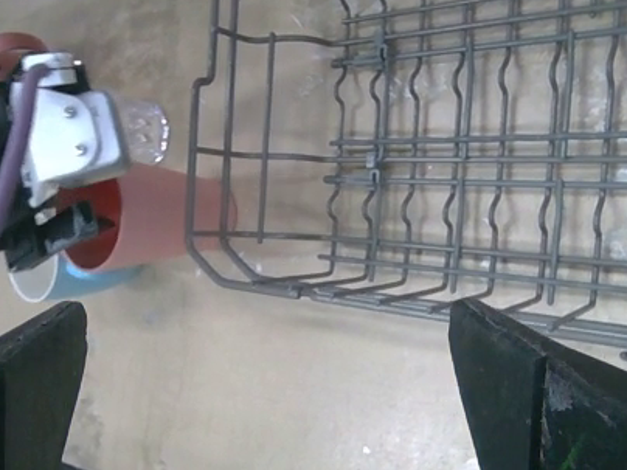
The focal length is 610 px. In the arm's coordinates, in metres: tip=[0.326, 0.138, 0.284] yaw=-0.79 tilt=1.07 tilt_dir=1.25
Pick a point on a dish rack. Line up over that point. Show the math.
Dish rack: at (475, 86)
Spot straight below the gripper: (567, 272)
Offset right in the picture ≈ -0.051 m
Offset up in the picture ≈ 0.117 m
Picture right, in the arm's axes = (cos(yaw), sin(yaw)) = (cos(-0.79), sin(-0.79)) = (0.704, -0.710)
Picture up, in the arm's axes = (-sin(yaw), cos(yaw)) = (0.710, 0.704)
Move = offset right * picture right + offset up * picture up = -0.051 * (0.704, -0.710) + 0.117 * (0.710, 0.704) = (0.047, 0.119) m
Goal = tip + move = (0.326, 0.138) + (0.047, 0.119) = (0.373, 0.257) m
Distance to move = sqrt(0.047^2 + 0.119^2) = 0.128 m
Already lined up (within 0.02 m)? 0.128 >= 0.02, so no
